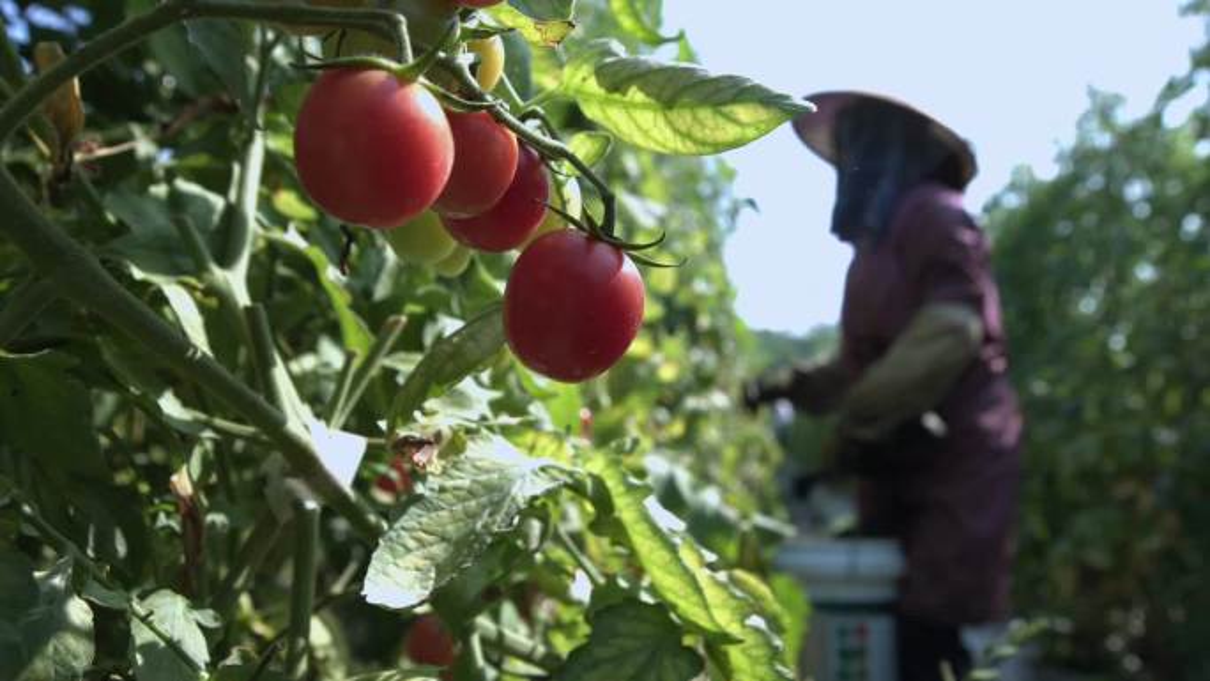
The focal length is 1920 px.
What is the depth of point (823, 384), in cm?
432.4
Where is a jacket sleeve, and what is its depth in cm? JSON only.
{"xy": [911, 372], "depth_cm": 366.0}
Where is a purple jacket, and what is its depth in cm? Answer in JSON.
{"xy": [975, 414], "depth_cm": 386.1}
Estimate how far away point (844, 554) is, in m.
3.948
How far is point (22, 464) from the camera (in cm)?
152.5
